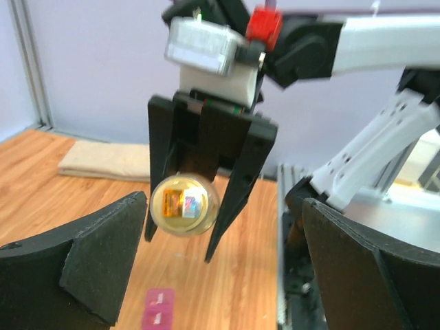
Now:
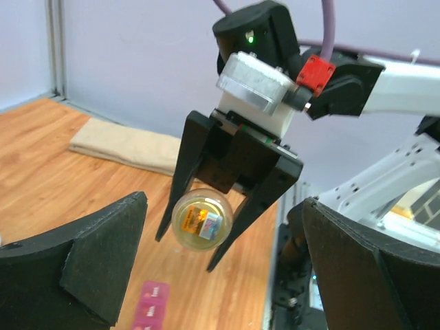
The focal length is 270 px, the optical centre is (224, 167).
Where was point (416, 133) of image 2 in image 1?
[398, 91]
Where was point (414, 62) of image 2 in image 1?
[375, 14]
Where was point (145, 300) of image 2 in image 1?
[151, 308]
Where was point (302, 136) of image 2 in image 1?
[291, 123]
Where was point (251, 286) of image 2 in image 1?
[261, 278]
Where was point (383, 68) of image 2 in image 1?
[343, 24]
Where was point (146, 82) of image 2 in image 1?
[128, 96]
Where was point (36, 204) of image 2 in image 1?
[30, 231]
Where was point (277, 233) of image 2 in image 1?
[280, 223]
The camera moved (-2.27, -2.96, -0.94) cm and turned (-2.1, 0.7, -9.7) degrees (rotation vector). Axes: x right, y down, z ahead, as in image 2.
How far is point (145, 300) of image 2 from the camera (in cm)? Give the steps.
In image 1: (151, 308)
Lens distortion: small
With the camera's turn undone = (151, 308) rotated by (2.1, -0.7, 9.7) degrees = (127, 282)
Shift in x = 127 - 145 = -18 px
Pixels from centre = 127 - 224 = -97 px
Depth = (focal length * move right - pixels from centre * move ahead) / shift = (270 * (-2.27) - (-97) * (-0.94)) / (-18) = (-612.9 - 91.18) / (-18) = -704.08 / (-18) = 39.1 cm
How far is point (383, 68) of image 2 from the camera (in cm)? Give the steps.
In image 1: (343, 24)
Lens distortion: small
With the camera's turn undone = (343, 24) rotated by (2.1, -0.7, 9.7) degrees = (365, 34)
Shift in y = 34 - 68 = -34 px
Pixels from centre = 34 - 167 = -133 px
Depth = (focal length * move down - pixels from centre * move ahead) / shift = (270 * (-2.96) - (-133) * (-0.94)) / (-34) = (-799.2 - 125.02) / (-34) = -924.22 / (-34) = 27.2 cm
